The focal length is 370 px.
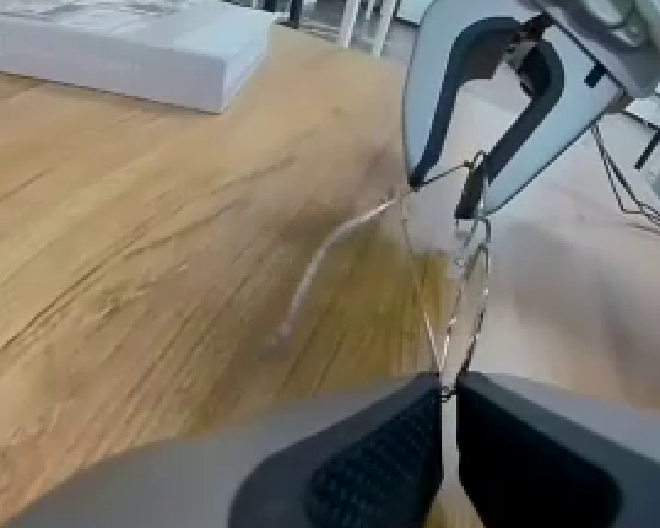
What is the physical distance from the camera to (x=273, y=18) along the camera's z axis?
0.32 metres

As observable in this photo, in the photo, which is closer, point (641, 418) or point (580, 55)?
point (641, 418)

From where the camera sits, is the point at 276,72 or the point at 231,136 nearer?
the point at 231,136

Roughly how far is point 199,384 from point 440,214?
0.15 metres

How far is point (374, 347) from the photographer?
145mm

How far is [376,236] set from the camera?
189mm

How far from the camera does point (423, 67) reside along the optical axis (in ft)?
0.49

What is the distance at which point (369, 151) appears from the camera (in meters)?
0.25

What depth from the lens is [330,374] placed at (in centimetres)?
13.5

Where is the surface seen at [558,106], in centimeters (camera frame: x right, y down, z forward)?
(10.1, -7.0, 13.5)

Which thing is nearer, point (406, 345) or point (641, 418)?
point (641, 418)

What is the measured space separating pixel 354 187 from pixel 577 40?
0.475 ft

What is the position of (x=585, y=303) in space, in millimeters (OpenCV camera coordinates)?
(139, 27, 176)

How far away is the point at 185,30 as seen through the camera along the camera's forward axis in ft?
0.78

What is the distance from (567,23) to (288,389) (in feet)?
0.63

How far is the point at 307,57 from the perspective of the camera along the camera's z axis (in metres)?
0.37

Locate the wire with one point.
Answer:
(464, 288)

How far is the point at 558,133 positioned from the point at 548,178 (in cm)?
16.3
